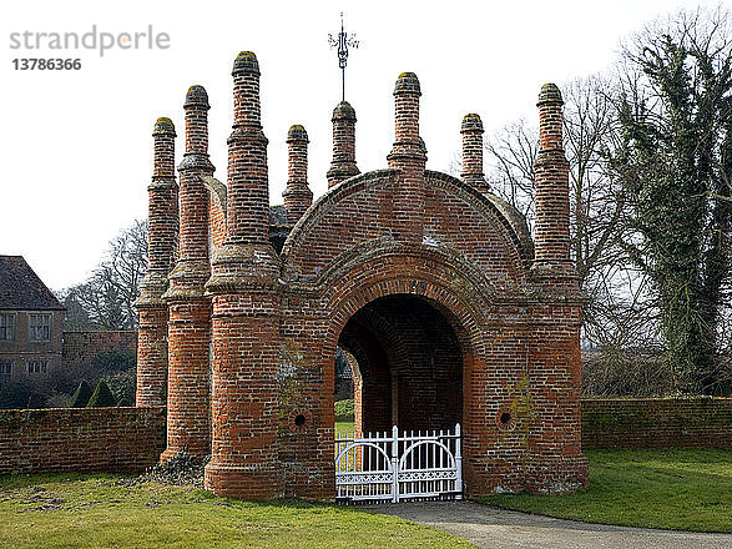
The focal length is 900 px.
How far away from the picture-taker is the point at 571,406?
1540 centimetres

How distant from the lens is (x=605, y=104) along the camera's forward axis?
101 feet

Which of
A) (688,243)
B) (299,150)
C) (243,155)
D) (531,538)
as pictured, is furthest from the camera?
(688,243)

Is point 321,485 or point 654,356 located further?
point 654,356

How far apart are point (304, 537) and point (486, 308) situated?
580 centimetres

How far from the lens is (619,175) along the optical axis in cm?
2875

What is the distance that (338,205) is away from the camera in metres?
14.7

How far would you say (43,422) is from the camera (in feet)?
53.7

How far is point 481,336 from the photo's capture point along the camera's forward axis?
1526 centimetres

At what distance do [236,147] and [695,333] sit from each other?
648 inches

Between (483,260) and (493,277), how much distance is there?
1.13 feet

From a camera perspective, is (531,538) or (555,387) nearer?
(531,538)

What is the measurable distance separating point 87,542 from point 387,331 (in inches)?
358

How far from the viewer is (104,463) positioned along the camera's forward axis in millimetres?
16983

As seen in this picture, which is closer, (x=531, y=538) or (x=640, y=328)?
(x=531, y=538)

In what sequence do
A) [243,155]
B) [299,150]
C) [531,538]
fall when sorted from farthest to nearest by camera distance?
1. [299,150]
2. [243,155]
3. [531,538]

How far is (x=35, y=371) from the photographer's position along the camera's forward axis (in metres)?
43.4

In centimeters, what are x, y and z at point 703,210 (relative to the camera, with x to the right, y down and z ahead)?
(986, -187, 2635)

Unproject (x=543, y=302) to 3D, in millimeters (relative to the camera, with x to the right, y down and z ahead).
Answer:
(3026, 479, 15425)

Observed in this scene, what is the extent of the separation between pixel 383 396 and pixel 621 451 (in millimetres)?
6108

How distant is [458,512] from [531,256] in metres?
4.66

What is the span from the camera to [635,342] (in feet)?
88.9

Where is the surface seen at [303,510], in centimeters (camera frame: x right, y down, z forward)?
(-88, 334, 1275)
